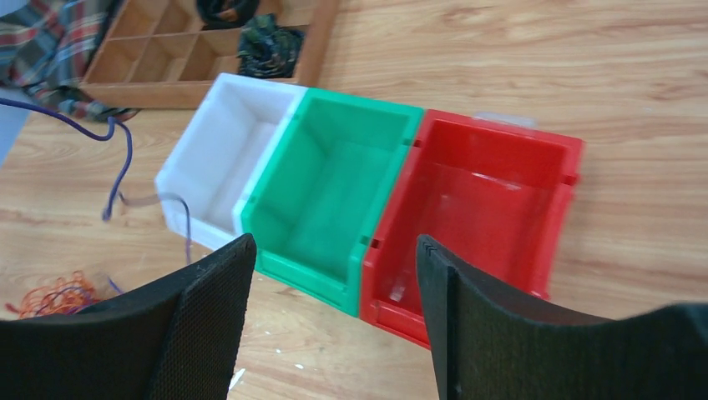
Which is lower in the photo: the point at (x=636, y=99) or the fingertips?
the fingertips

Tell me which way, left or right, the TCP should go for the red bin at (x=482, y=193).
right

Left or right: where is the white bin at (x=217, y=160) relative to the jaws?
left

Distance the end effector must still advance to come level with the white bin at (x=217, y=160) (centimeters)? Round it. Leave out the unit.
22

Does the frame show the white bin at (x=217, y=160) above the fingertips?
yes

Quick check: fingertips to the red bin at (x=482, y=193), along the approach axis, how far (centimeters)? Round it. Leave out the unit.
14

